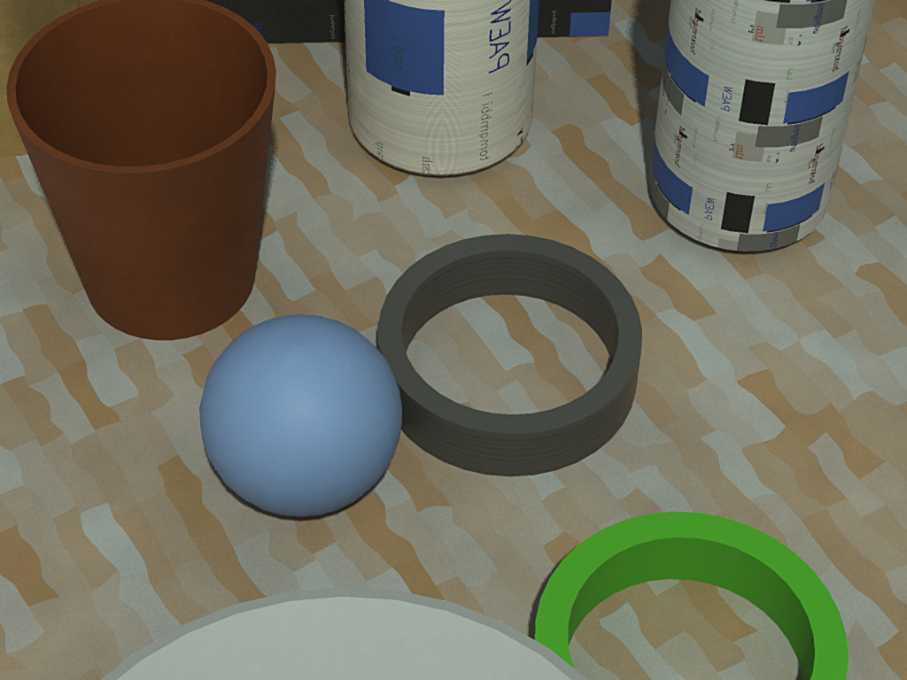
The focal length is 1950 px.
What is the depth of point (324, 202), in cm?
75.6
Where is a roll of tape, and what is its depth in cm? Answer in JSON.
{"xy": [517, 276], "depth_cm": 71.7}
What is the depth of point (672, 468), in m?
0.674
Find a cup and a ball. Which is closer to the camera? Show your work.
Cup: at (143, 112), depth: about 71.3 cm
Ball: at (300, 415), depth: about 61.1 cm
Comparison: 61.1 < 71.3
Closer to the camera: ball
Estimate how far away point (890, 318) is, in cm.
72.0
